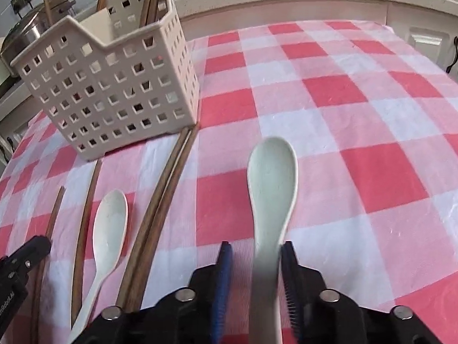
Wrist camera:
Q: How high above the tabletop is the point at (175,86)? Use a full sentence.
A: Measured up from the tabletop, the point at (175,86) is at 5.1 centimetres.
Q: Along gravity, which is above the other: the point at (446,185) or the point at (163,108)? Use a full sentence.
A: Of the point at (446,185) and the point at (163,108), the point at (163,108) is higher.
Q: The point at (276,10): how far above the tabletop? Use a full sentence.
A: The point at (276,10) is 2.9 centimetres above the tabletop.
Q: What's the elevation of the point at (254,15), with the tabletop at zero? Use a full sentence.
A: The point at (254,15) is 2.5 centimetres above the tabletop.
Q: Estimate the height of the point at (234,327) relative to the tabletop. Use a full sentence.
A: Relative to the tabletop, the height of the point at (234,327) is 0.0 centimetres.
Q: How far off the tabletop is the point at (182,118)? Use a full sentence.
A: Relative to the tabletop, the height of the point at (182,118) is 1.7 centimetres.
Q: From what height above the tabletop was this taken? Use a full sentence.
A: The lens's height over the tabletop is 13.9 centimetres.
